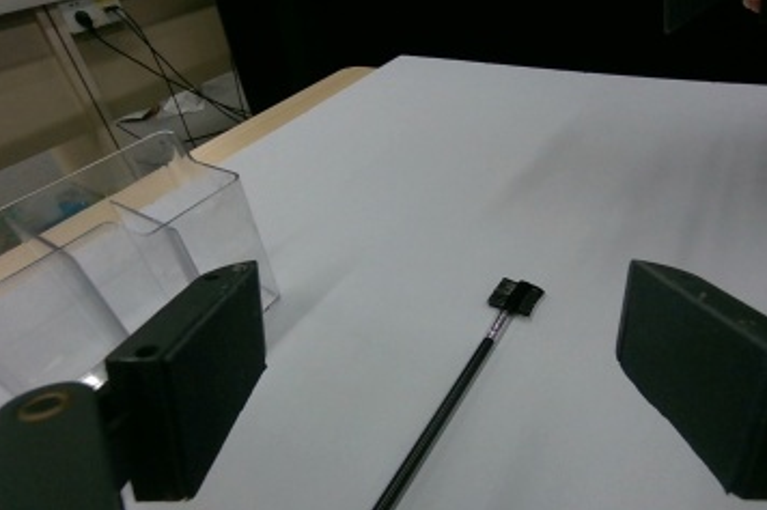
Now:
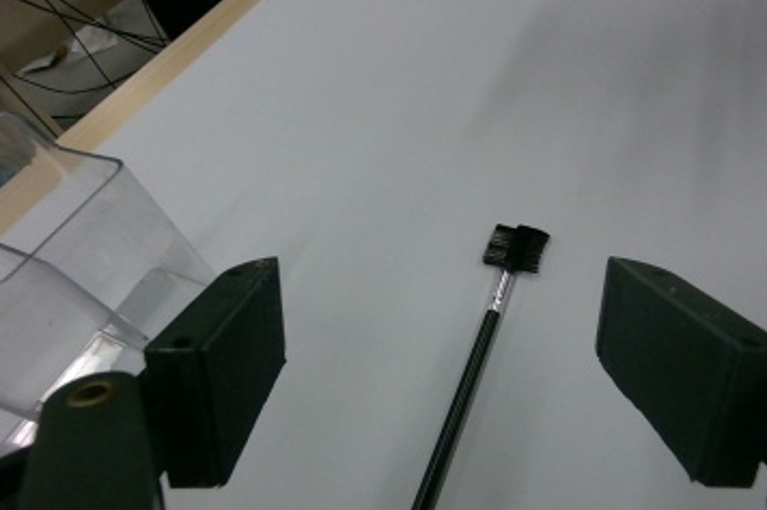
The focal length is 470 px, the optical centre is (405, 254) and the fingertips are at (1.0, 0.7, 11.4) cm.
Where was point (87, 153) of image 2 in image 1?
[212, 166]
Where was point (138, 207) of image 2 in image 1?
[239, 211]
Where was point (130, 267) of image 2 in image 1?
[222, 253]
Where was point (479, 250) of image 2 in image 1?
[485, 295]
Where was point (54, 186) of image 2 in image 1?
[174, 189]
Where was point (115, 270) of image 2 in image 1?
[213, 250]
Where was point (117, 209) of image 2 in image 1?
[225, 209]
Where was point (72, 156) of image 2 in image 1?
[199, 166]
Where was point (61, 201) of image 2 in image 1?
[181, 198]
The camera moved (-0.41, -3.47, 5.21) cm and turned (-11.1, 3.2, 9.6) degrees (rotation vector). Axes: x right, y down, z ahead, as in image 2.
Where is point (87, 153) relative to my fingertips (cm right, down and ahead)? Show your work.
Match in image 1: (212, 166)
Lens distortion: small
Corrected for the turn = (212, 166) rotated by (11.1, -3.2, -9.6) degrees = (149, 103)
Shift in x = 149 - 87 = 62 px
Pixels from centre = 149 - 405 = -256 px
Depth = (focal length * move right - pixels from centre * move ahead) / shift = (470 * (-0.41) - (-256) * 5.21) / 62 = (-192.7 - (-1333.76)) / 62 = 1141.06 / 62 = 18.4 cm
Right of the camera ≈ -12.6 cm
Down from the camera ≈ -4.0 cm
From the fingertips = (right, down, depth) - fingertips = (-12.6, -4.0, 18.4) - (1.0, 0.7, 11.4) = (-13.6, -4.7, 7.0) cm
Between the fingers? no
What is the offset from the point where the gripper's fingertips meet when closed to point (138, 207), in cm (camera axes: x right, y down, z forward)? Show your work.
Match in image 1: (239, 211)
Lens distortion: small
Corrected for the turn = (239, 211) rotated by (11.1, -3.2, -9.6) degrees = (190, 147)
Shift in y = 147 - 207 = -60 px
Pixels from centre = 147 - 254 = -107 px
Depth = (focal length * move down - pixels from centre * move ahead) / shift = (470 * (-3.47) - (-107) * 5.21) / (-60) = (-1630.9 - (-557.47)) / (-60) = -1073.43 / (-60) = 17.9 cm
Right of the camera = (x - centre x) * depth / focal length = (138 - 405) * 17.9 / 470 = -10.2 cm
Down from the camera = (y - centre y) * depth / focal length = (207 - 254) * 17.9 / 470 = -1.8 cm
From the fingertips = (right, down, depth) - fingertips = (-10.2, -1.8, 17.9) - (1.0, 0.7, 11.4) = (-11.2, -2.5, 6.5) cm
Between the fingers? no
